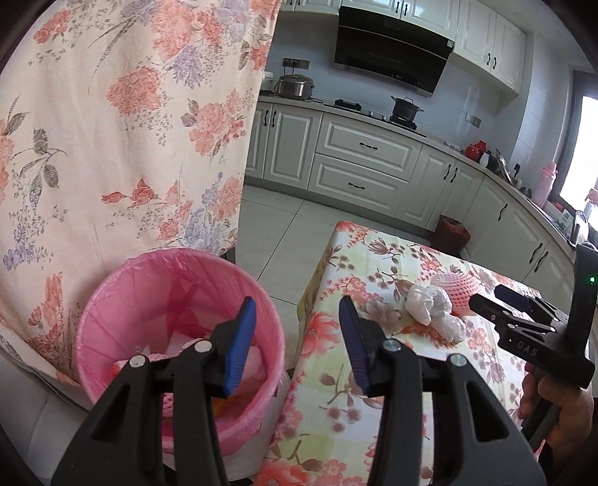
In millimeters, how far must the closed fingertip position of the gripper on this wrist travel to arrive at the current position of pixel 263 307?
124

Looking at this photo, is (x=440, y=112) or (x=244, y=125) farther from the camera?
(x=440, y=112)

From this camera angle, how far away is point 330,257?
17.29 inches

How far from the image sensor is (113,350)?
0.205 metres

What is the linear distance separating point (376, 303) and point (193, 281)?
11.32 inches

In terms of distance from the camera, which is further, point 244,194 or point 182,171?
point 244,194

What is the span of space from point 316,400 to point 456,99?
7.907ft

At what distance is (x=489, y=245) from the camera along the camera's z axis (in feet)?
3.763

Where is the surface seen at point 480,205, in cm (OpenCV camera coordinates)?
(138.5, -31.2, 132.3)

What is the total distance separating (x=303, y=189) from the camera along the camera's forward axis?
1.837 m

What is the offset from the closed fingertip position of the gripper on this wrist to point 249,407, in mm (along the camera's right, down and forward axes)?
(-40, 98, 23)

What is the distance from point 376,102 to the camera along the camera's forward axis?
1.688 metres

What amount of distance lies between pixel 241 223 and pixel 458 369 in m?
1.539

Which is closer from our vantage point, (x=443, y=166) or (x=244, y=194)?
(x=443, y=166)

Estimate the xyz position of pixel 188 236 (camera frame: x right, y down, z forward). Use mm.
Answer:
(-230, -20, 445)

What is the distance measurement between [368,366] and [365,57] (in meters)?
2.143

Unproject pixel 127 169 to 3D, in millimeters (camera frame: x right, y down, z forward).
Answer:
(-240, -108, 246)

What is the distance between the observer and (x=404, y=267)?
0.448m

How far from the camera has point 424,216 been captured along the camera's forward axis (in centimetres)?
165.8

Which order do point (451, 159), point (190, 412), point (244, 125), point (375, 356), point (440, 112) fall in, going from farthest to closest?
point (440, 112) > point (451, 159) > point (244, 125) > point (375, 356) > point (190, 412)

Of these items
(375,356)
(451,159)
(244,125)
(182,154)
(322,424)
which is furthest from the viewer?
(451,159)

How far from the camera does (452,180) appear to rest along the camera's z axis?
1.413m

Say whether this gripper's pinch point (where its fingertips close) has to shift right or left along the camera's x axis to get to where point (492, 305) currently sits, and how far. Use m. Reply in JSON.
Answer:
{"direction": "right", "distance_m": 0.184}

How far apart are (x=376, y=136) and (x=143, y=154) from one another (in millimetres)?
1547

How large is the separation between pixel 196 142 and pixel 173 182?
0.319 feet

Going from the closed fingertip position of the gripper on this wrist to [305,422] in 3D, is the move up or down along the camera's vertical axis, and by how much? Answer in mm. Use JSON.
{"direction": "down", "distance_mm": 166}

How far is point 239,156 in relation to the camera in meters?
0.555
